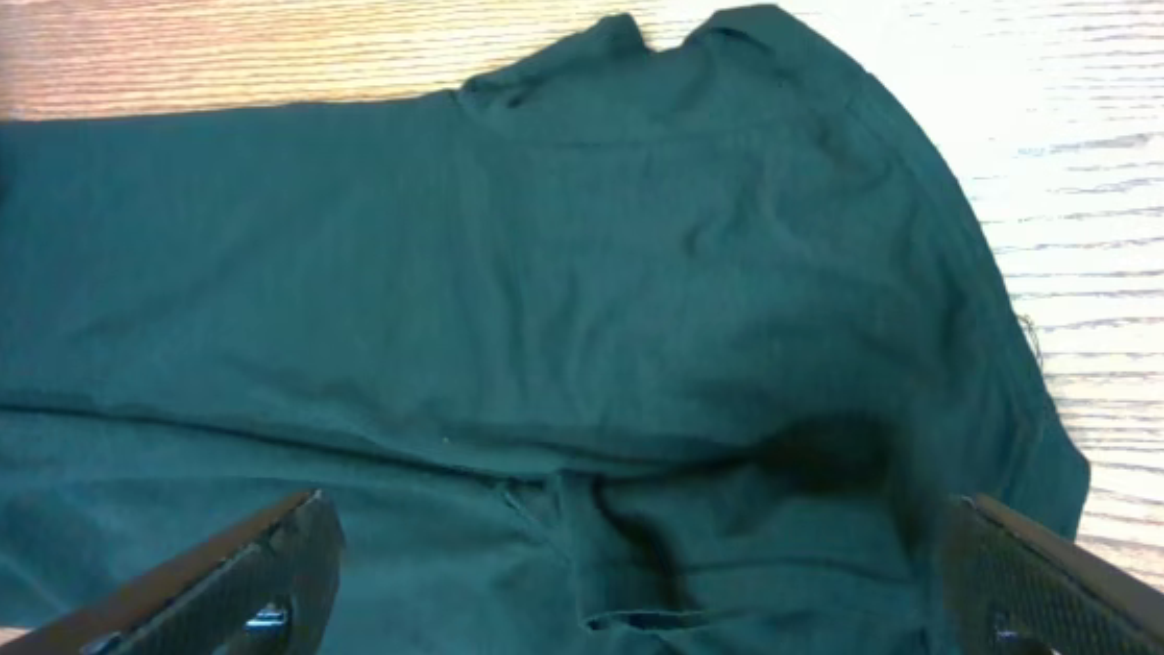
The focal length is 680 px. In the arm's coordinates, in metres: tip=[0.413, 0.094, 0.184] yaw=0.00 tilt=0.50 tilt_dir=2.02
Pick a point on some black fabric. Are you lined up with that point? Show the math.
Black fabric: pixel (580, 303)
Going straight down, the gripper lands at: (747, 373)
Offset right in the picture: about -0.073 m
Offset up in the picture: about 0.029 m
Picture right, in the arm's axes = (cos(yaw), sin(yaw)) = (cos(0.00), sin(0.00)) = (1.000, 0.000)
Picture up, in the arm's axes = (-sin(yaw), cos(yaw)) = (0.000, 1.000)
Move = offset right * picture right + offset up * picture up = -0.073 * (1.000, 0.000) + 0.029 * (0.000, 1.000) = (-0.073, 0.029) m
New position = tip + move = (0.413, 0.094) + (-0.073, 0.029) = (0.340, 0.123) m
Length of the move = sqrt((-0.073)^2 + 0.029^2) = 0.079 m
Lined up (within 0.02 m)? 0.079 >= 0.02, so no
